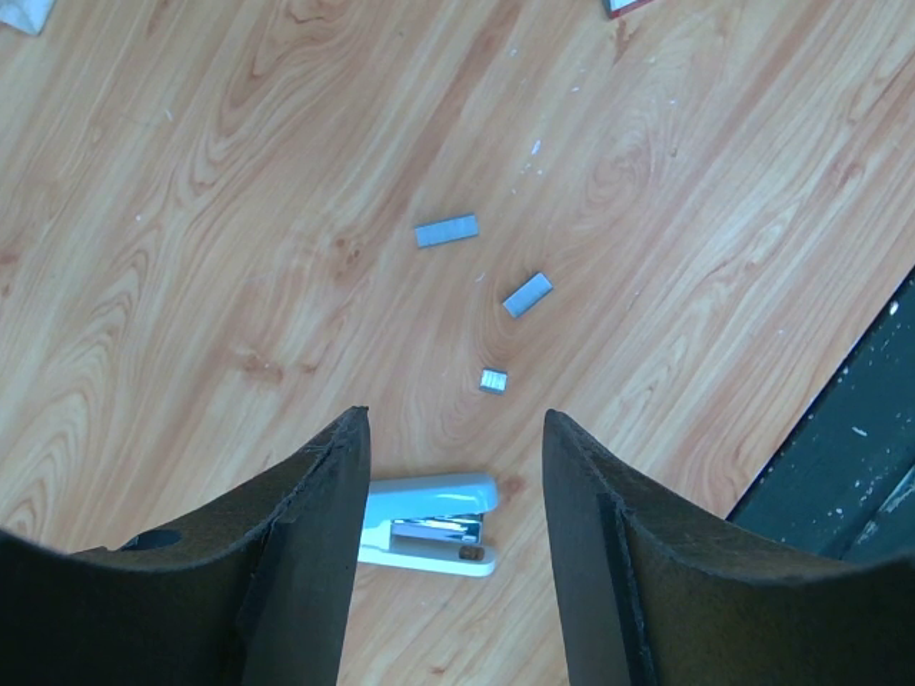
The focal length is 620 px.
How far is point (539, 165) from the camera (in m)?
0.350
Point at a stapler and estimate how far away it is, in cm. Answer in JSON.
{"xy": [425, 510], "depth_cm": 34.9}
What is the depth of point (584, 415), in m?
0.364
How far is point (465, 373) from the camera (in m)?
0.368
